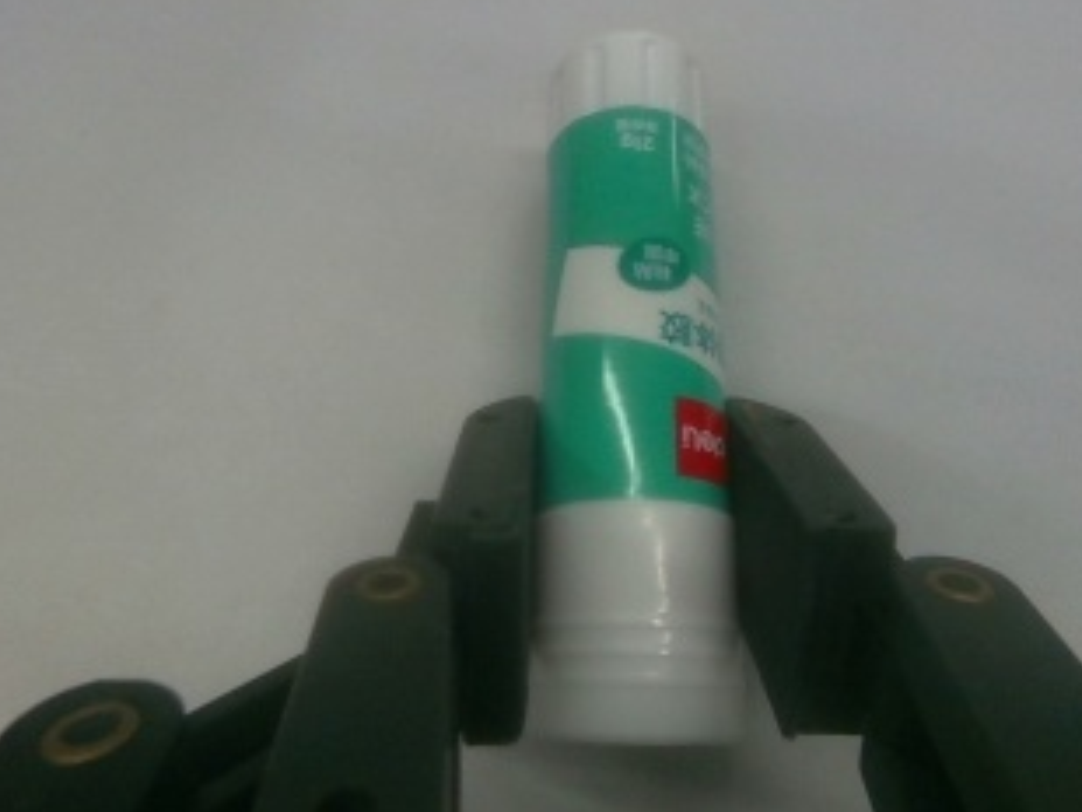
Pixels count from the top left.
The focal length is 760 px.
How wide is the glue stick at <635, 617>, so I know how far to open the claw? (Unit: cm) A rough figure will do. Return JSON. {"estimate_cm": 2}
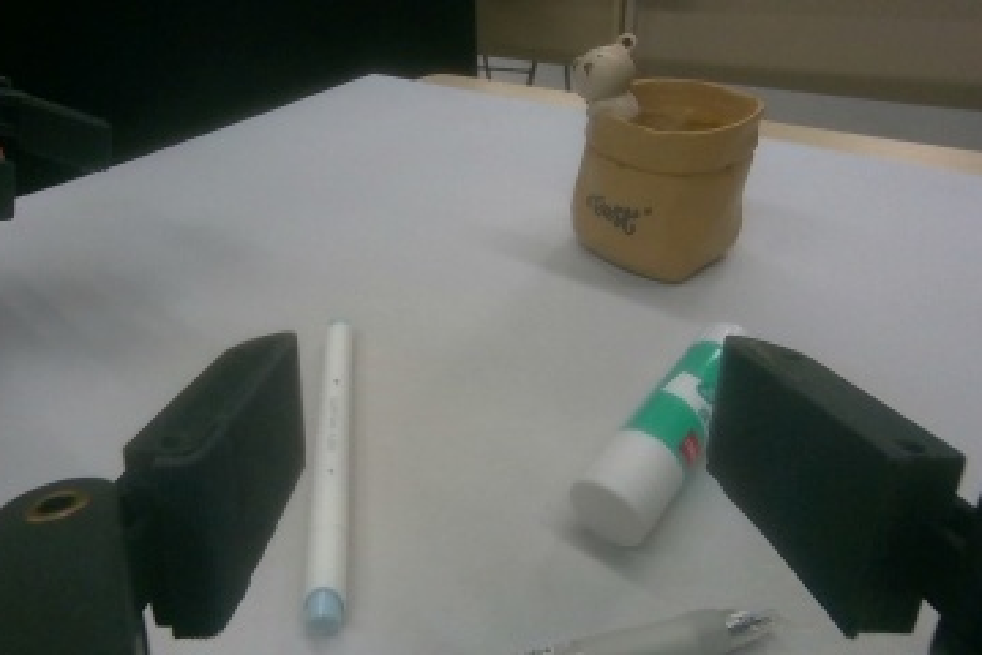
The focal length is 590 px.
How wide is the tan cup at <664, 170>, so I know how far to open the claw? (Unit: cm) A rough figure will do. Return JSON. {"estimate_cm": 7}
